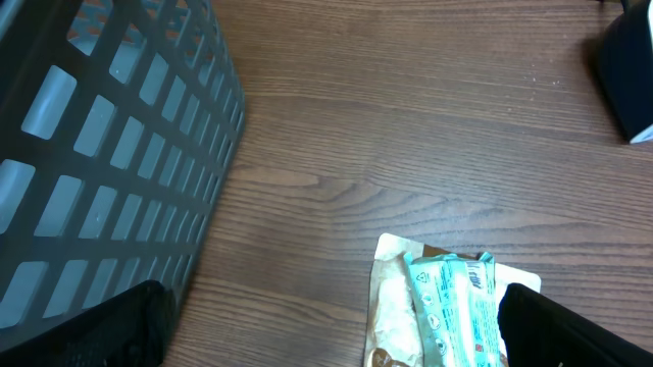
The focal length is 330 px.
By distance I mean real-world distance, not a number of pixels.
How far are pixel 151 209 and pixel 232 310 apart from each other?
0.161 metres

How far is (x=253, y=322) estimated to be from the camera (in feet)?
1.061

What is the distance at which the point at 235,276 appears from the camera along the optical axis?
334mm

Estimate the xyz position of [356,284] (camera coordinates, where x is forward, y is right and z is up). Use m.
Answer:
(0.324, 0.028, -0.098)

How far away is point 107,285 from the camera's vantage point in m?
0.183

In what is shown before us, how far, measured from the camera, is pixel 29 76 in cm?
11.2

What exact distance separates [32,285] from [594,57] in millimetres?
500

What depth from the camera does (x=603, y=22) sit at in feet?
1.196

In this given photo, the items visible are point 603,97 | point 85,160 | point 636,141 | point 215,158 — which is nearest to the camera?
point 85,160

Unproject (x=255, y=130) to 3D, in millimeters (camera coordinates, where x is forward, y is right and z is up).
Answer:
(368, -80, 59)

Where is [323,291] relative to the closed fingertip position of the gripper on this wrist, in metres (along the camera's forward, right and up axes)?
(0.230, -0.003, -0.071)

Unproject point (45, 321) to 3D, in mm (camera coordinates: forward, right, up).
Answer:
(146, -126, -61)

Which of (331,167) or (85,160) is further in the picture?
(331,167)

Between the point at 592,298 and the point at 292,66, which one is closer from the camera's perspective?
the point at 592,298

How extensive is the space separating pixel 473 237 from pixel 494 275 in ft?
0.137

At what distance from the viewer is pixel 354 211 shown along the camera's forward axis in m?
0.340

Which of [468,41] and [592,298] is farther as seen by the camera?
[468,41]

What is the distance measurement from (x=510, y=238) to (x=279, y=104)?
0.278 meters

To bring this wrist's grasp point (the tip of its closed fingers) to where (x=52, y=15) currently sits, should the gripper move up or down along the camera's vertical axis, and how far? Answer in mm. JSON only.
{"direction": "up", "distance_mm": 93}

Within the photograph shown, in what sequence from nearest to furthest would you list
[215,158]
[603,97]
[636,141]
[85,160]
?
1. [85,160]
2. [215,158]
3. [636,141]
4. [603,97]

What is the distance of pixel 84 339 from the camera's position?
0.065 meters

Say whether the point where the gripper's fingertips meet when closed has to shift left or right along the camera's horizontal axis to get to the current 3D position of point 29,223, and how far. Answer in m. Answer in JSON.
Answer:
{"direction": "left", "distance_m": 0.114}

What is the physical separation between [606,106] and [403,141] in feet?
0.705

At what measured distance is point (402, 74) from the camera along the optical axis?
1.212ft

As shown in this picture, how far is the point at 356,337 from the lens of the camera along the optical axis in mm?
313

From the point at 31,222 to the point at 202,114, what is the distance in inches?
5.59

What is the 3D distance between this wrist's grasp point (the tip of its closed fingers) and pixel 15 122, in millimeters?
119
